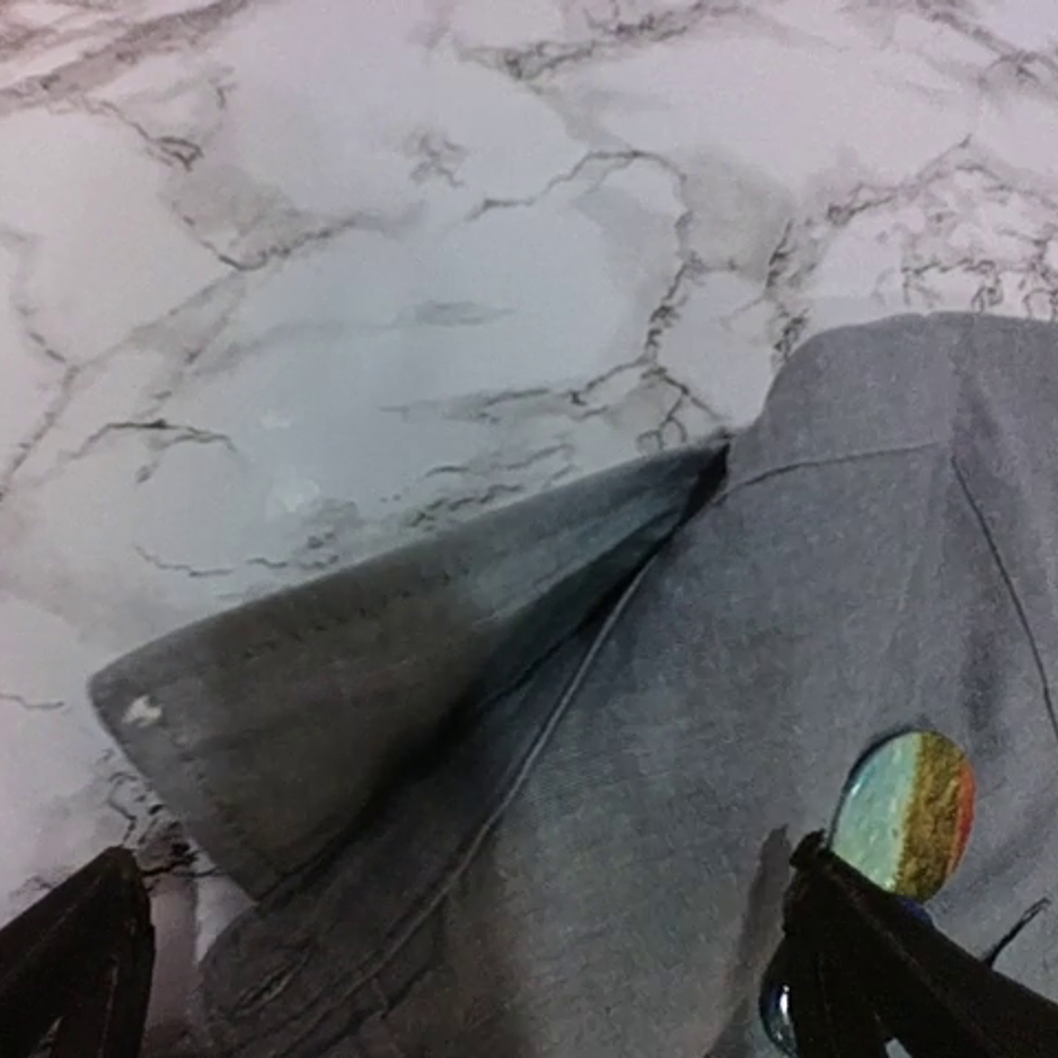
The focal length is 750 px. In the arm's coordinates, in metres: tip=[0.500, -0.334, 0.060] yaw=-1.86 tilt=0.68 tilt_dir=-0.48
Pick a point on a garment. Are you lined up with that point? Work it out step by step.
Garment: at (532, 794)
Where the gripper would land if lowered straight down: (437, 853)
Error right in the picture ≈ 0.016 m
Error up in the picture ≈ 0.011 m
Picture right, in the arm's axes = (cos(yaw), sin(yaw)) = (cos(-1.86), sin(-1.86)) = (-0.285, -0.958)
Picture up, in the arm's axes = (-sin(yaw), cos(yaw)) = (0.958, -0.285)
Move = error right · picture right + error up · picture up = 0.016 · (-0.285, -0.958) + 0.011 · (0.958, -0.285) = (0.006, -0.018) m
Target = tip + move = (0.500, -0.334) + (0.006, -0.018) = (0.506, -0.352) m
Distance to move = √(0.006² + (-0.018)²) = 0.019 m
Lined up (within 0.02 m)? 0.019 < 0.02, so yes
